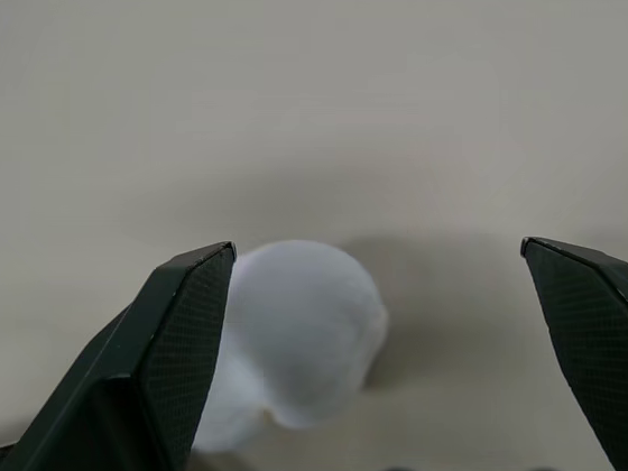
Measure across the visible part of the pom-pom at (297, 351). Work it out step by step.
True size ≈ 4.6 cm
Edge pixels: (281, 425), (322, 244)
Apparent size = √((322 − 281)² + (425 − 244)²) = 186 px
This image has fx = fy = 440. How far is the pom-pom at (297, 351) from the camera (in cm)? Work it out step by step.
Depth = focal length × true size ÷ apparent size = 440 × 4.6 ÷ 186 = 10.9 cm
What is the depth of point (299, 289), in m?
0.108
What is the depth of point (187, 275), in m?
0.077
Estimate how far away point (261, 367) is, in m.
0.104
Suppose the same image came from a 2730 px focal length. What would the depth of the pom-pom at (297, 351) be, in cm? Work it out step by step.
Depth = focal length × true size ÷ apparent size = 2730 × 4.6 ÷ 186 = 67.5 cm
